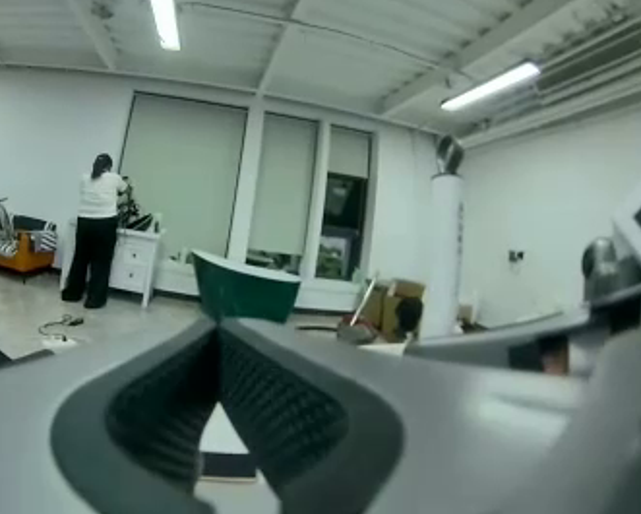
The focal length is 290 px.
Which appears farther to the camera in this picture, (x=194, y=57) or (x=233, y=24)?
(x=194, y=57)

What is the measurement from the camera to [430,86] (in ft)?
9.348

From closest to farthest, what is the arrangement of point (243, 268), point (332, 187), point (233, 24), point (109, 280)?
point (233, 24) < point (109, 280) < point (243, 268) < point (332, 187)

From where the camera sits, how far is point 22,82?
1.862 m

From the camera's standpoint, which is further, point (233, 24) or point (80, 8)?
point (233, 24)

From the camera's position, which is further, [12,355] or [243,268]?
[243,268]

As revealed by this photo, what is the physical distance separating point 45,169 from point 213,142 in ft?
7.072

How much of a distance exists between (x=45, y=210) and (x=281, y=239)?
295.2 centimetres

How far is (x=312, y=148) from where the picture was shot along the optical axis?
3711mm

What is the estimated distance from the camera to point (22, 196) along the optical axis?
7.121 ft

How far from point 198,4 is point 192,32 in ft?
2.258

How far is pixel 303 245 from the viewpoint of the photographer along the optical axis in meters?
3.833

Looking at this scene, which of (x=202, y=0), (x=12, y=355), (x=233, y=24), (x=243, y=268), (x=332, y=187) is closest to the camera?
(x=12, y=355)

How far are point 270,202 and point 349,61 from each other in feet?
6.146

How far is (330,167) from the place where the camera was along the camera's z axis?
3861 millimetres

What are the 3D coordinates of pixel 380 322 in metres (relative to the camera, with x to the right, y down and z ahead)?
(0.662, 0.720, 3.458)

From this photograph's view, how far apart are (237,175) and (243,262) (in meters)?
1.071

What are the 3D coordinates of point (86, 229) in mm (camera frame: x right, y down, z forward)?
(-1970, -131, 1973)

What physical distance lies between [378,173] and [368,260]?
3.758ft

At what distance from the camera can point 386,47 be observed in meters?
2.298

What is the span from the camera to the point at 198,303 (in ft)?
10.381

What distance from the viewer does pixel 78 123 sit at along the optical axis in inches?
91.95

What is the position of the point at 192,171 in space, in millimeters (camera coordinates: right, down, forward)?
(-1479, -984, 3124)
